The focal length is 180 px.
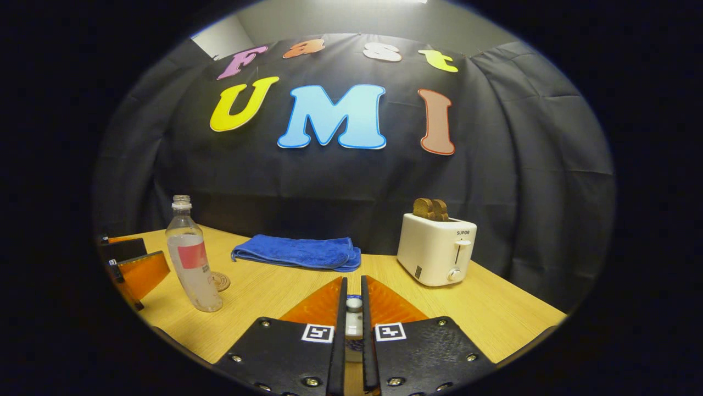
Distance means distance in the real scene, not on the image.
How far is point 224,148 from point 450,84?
3.279 feet

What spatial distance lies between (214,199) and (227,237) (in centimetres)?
17.5

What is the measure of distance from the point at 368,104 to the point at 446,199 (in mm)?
453

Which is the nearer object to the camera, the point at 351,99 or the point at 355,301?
the point at 355,301

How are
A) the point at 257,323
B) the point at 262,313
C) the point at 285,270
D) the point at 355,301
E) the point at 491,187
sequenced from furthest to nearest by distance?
1. the point at 491,187
2. the point at 285,270
3. the point at 262,313
4. the point at 355,301
5. the point at 257,323

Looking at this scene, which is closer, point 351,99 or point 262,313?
point 262,313

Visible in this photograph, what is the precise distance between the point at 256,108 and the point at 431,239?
72.8cm

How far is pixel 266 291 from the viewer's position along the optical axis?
26.0 centimetres

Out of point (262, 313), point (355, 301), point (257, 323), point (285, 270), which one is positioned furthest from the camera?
point (285, 270)

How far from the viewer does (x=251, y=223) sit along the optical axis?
54.2cm

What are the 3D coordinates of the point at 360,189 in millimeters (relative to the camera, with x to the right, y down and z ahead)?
(25, -43, 525)

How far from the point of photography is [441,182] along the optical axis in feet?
1.750

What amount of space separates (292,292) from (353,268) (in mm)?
170

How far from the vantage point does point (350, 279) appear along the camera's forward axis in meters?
0.352

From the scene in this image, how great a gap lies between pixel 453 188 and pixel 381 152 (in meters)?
0.285

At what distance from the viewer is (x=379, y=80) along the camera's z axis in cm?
52.4

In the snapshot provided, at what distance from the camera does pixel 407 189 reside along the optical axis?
0.530 metres

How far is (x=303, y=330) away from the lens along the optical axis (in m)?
0.060

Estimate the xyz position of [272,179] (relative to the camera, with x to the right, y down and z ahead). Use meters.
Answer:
(-0.259, -0.083, 0.524)

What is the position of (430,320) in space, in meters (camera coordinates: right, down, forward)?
(0.040, 0.068, 0.063)

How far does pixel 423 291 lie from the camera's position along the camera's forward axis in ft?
0.965

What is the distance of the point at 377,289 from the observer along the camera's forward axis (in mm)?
119

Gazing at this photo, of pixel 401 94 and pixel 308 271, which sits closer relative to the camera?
pixel 308 271
